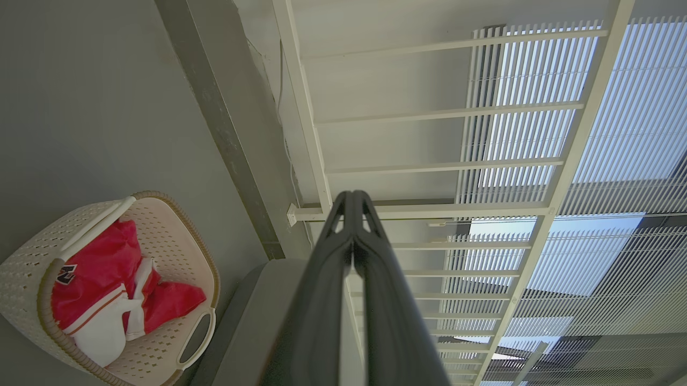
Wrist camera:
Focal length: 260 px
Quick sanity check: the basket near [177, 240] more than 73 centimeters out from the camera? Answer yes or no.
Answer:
No.
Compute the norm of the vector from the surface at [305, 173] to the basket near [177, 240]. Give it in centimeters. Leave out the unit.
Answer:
75.3
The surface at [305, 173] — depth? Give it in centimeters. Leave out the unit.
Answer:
119.8
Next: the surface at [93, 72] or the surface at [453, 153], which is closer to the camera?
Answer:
surface at [93, 72]
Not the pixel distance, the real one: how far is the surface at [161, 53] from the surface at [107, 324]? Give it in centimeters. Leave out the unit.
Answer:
54.1
